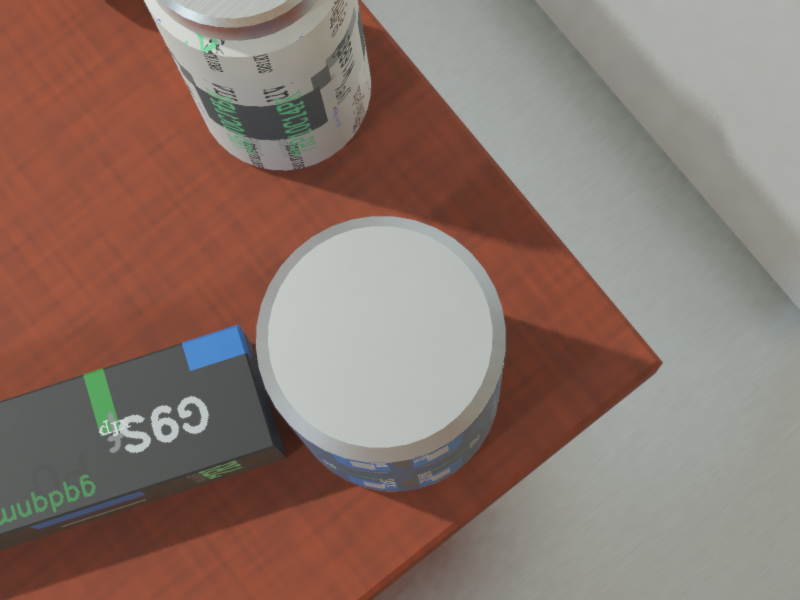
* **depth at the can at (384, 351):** 51 cm.
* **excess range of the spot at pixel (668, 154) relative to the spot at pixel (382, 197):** 67 cm.
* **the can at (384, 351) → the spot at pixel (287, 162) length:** 13 cm.
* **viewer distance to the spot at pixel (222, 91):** 55 cm.
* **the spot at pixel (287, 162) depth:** 62 cm.
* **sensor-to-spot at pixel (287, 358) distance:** 51 cm.
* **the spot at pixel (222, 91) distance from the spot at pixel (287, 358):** 9 cm.
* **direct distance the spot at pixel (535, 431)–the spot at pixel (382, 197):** 10 cm.
